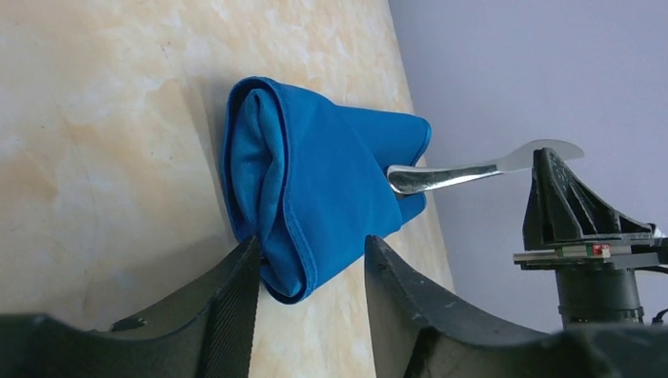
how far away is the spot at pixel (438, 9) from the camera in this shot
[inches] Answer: 20.3 in
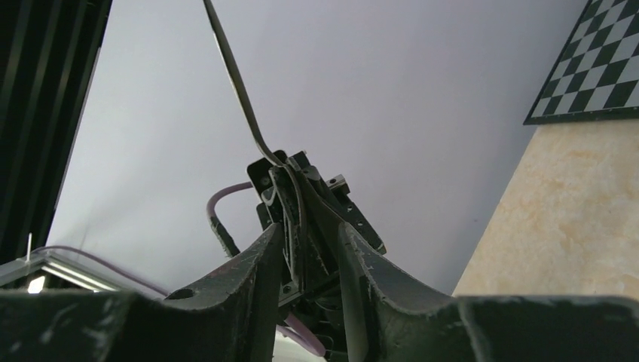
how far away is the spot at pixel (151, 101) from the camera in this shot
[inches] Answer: 28.6 in
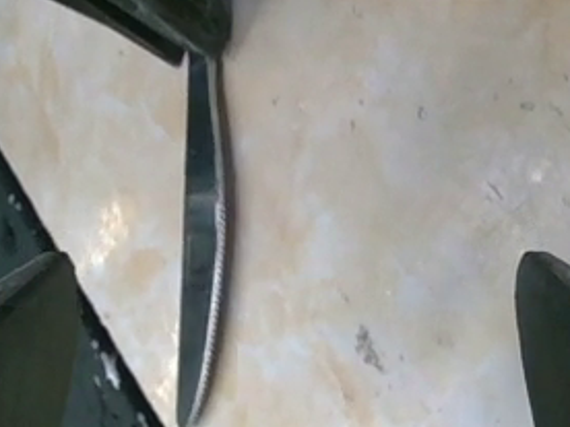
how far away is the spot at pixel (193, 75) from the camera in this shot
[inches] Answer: 10.8 in
